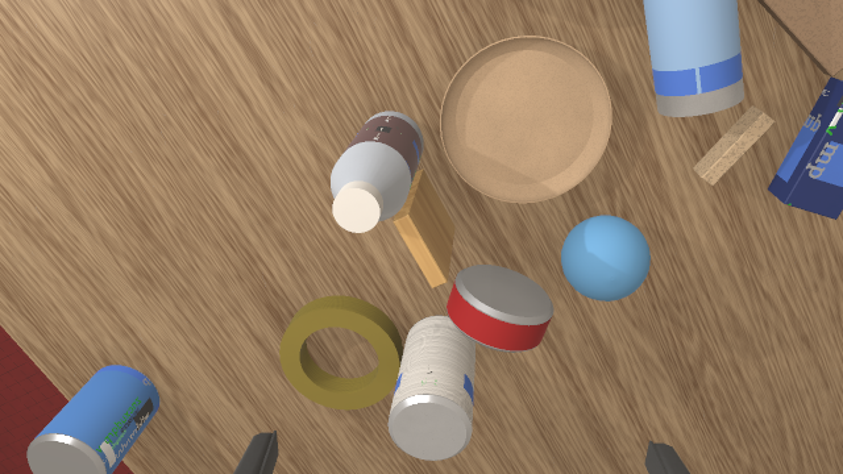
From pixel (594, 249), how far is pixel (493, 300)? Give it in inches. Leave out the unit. 3.4
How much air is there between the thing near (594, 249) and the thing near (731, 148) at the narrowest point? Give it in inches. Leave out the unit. 2.4
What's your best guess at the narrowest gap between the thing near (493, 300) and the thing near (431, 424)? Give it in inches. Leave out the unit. 1.2
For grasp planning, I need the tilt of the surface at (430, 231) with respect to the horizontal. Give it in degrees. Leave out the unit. 90
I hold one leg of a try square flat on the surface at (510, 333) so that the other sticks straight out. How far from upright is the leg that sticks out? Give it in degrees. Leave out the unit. 10
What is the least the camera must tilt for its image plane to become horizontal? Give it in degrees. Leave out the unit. 25
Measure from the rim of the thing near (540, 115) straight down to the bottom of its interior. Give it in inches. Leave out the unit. 0.5
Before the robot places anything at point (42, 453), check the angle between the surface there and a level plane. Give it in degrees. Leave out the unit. 0
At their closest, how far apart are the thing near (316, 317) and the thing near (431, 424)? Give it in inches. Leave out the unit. 0.2
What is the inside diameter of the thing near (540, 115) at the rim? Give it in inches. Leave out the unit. 5.1
